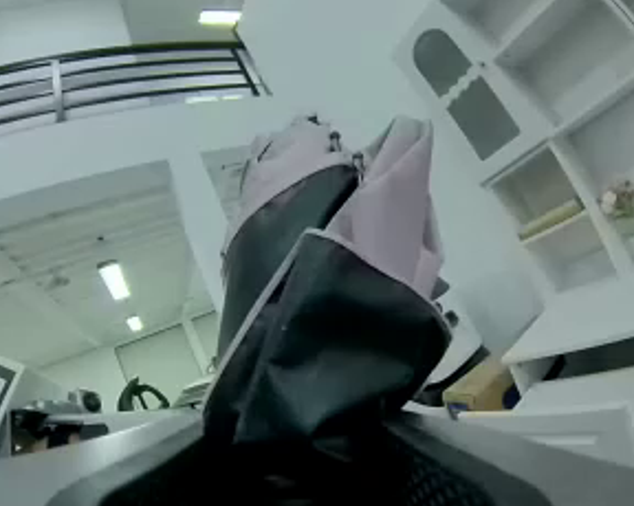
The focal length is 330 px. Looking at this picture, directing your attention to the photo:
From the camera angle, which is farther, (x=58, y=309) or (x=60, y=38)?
(x=58, y=309)

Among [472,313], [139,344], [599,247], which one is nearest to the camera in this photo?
[599,247]

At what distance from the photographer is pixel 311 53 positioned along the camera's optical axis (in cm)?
209.6

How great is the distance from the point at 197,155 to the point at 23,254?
6.190 feet

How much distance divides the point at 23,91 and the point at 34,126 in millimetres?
361

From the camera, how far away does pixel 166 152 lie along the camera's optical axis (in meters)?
2.000

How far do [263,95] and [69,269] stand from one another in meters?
2.539

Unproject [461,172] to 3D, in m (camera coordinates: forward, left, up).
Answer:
(1.534, -0.705, 0.387)

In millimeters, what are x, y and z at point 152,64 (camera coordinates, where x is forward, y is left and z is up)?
(2378, 1375, 1599)

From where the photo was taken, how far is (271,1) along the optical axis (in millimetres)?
2223

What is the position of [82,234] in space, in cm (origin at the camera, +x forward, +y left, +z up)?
(255.1, 208.3, 15.6)

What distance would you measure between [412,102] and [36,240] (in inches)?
118.77

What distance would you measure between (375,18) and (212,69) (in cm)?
168.8

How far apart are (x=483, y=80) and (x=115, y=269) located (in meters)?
3.121

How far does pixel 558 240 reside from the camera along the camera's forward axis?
1.227 meters

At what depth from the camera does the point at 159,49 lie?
2.446 meters

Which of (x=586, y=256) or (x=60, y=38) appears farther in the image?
(x=60, y=38)

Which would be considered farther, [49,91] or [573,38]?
[49,91]

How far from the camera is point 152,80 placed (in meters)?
2.340

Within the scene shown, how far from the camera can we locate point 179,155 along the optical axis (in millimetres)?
2034

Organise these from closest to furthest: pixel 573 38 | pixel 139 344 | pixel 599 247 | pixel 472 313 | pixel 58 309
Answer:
pixel 573 38, pixel 599 247, pixel 472 313, pixel 58 309, pixel 139 344

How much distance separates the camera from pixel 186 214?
1916 millimetres

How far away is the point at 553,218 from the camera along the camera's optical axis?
1010mm
